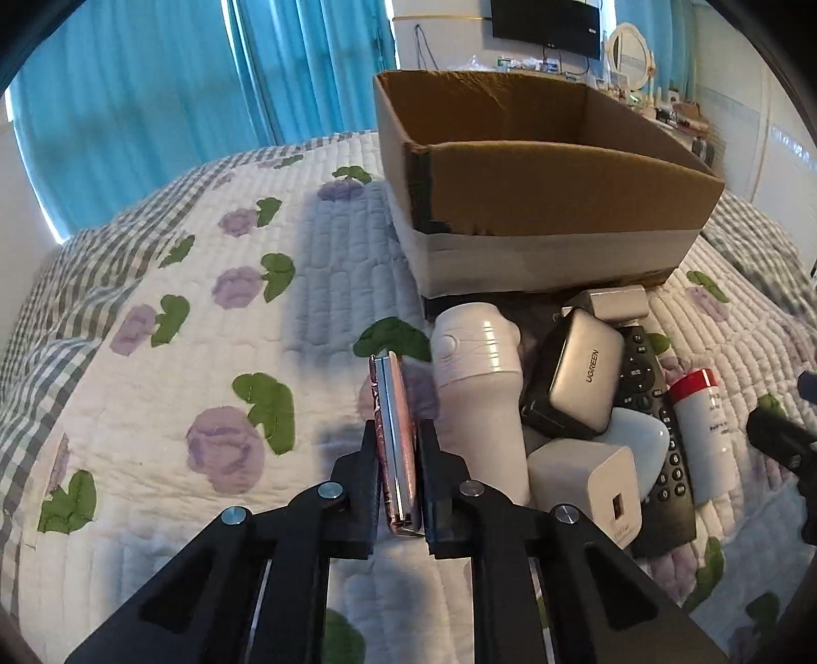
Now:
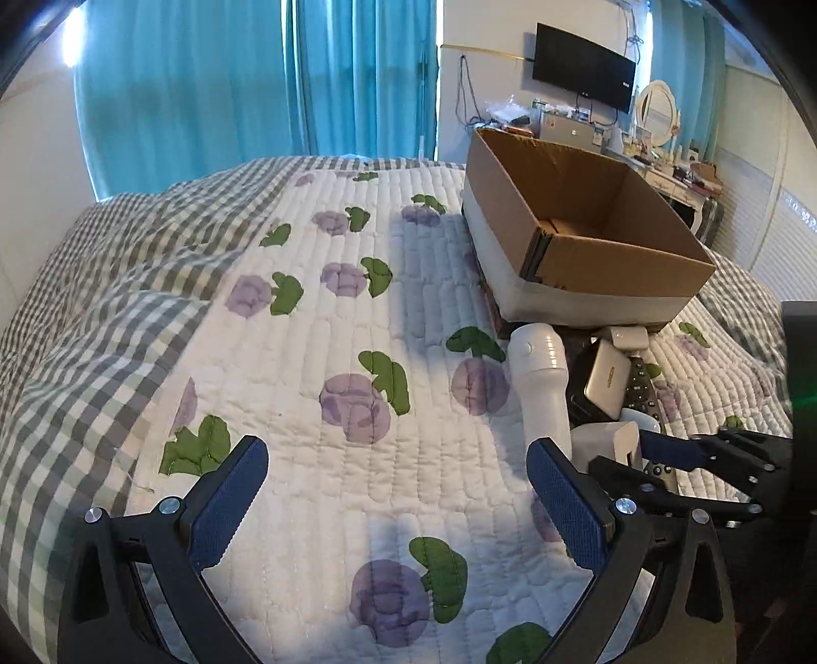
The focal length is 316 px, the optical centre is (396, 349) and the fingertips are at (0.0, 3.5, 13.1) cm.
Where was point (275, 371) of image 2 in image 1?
[144, 413]
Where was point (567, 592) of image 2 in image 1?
out of view
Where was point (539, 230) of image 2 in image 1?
[409, 147]
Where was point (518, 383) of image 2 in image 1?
[443, 395]
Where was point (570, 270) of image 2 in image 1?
[488, 203]
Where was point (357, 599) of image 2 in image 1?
out of view
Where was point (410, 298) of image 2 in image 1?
[313, 295]
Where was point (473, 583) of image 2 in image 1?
out of view
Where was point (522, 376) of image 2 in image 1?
[446, 387]
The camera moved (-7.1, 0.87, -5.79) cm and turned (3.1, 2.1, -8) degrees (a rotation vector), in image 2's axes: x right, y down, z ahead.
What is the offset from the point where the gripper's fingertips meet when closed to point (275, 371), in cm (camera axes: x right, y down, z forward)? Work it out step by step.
Match in image 1: (144, 413)
Lens distortion: too large to triangulate
Depth by eye: about 17.7 cm
Right of the camera: about -7.1 cm
Down from the camera: about 1.3 cm
Offset = (right, down, depth) - fingertips = (-7.1, 1.3, 17.7) - (0.0, 3.5, 13.1) = (-7.1, -2.2, 4.6) cm
Between the fingers? no
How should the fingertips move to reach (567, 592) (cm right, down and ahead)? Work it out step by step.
Match in image 1: out of view, so can't triangulate
Depth by eye: about 12.1 cm
Right of the camera: about 10.0 cm
Down from the camera: about 14.1 cm
Offset = (right, down, depth) - fingertips = (10.0, 14.1, 12.1) - (0.0, 3.5, 13.1) = (10.0, 10.6, -1.0) cm
Between the fingers? no
